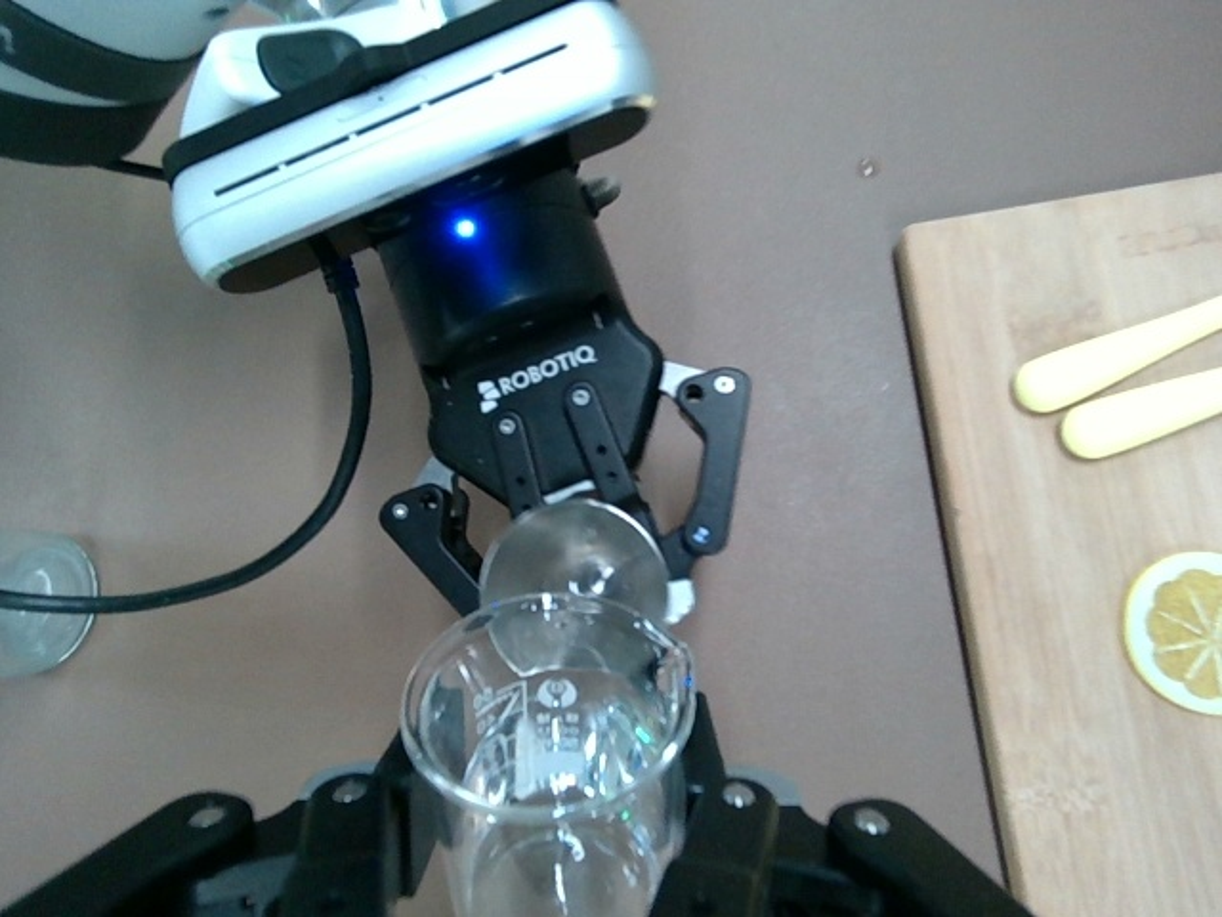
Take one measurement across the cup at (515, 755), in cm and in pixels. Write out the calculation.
True span: about 4.6 cm
Edge pixels: (409, 755), (676, 755)
Span in pixels = 676 - 409 = 267 px
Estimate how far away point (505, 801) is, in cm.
13.0
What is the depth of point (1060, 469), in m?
0.294
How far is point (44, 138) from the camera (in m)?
0.196
